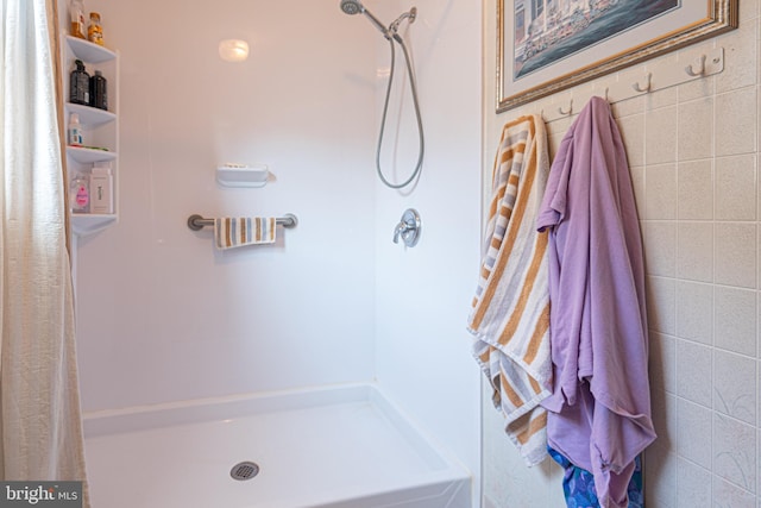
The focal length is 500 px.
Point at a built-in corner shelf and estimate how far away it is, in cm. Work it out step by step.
Location: (94, 129)
Endpoints: (92, 43), (96, 231)
Size in pixels = √((96 - 92)² + (231 - 43)²) = 188 px
Real size ≈ 71.6 cm
Depth = focal length × real size / size in pixels = 500 × 71.6 / 188 = 190.4 cm
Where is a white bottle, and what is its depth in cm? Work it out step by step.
Location: (101, 188)
Endpoints: (101, 162), (102, 212)
Size in pixels = √((102 - 101)² + (212 - 162)²) = 50 px
Real size ≈ 18.9 cm
Depth = focal length × real size / size in pixels = 500 × 18.9 / 50 = 189.0 cm
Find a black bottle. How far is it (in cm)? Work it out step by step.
Location: (80, 85)
Endpoints: (79, 60), (80, 102)
Size in pixels = √((80 - 79)² + (102 - 60)²) = 42 px
Real size ≈ 15.4 cm
Depth = focal length × real size / size in pixels = 500 × 15.4 / 42 = 183.3 cm
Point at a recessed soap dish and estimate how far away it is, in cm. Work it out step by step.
Location: (243, 175)
Endpoints: (217, 175), (269, 175)
Size in pixels = 269 - 217 = 52 px
Real size ≈ 22.2 cm
Depth = focal length × real size / size in pixels = 500 × 22.2 / 52 = 213.5 cm
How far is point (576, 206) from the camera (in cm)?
107.7
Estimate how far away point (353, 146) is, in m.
2.30
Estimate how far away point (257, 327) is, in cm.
220.6
